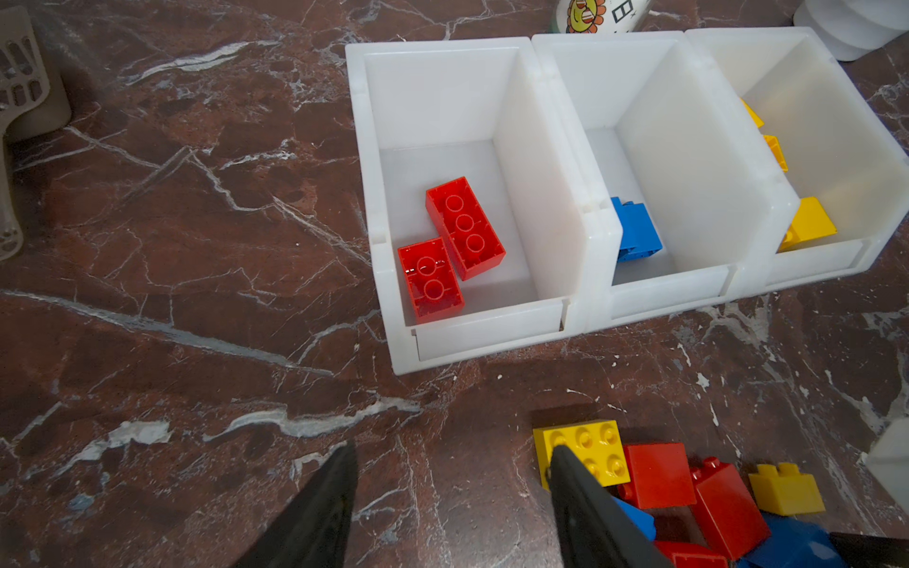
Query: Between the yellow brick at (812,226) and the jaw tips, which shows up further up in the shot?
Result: In the shot, the yellow brick at (812,226) appears further up.
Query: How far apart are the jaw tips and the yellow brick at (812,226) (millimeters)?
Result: About 333 mm from the yellow brick at (812,226).
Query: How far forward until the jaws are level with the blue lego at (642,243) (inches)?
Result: I'd say 6.6 in.
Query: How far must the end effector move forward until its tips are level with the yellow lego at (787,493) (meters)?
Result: That'd be 0.059 m.
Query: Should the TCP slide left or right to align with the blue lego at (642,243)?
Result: Right, judging by the image.
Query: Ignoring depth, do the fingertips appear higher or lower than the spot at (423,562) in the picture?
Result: In the picture, the fingertips appear higher than the spot at (423,562).
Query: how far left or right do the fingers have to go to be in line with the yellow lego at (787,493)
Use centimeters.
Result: Close to 21.1 cm right.
